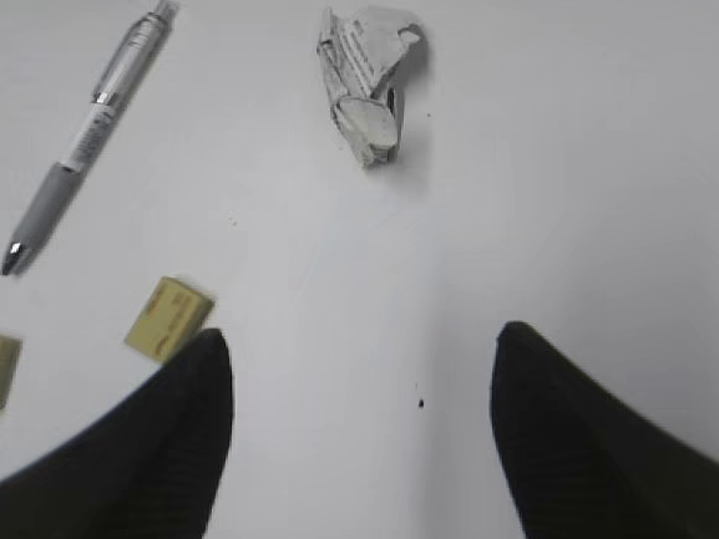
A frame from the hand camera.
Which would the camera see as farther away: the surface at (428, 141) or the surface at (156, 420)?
surface at (428, 141)
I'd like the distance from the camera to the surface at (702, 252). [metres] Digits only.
0.245
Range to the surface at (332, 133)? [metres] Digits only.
0.268
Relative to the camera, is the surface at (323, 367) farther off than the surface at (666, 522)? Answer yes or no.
yes
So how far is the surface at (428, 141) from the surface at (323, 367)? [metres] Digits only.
0.107
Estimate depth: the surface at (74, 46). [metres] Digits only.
0.287
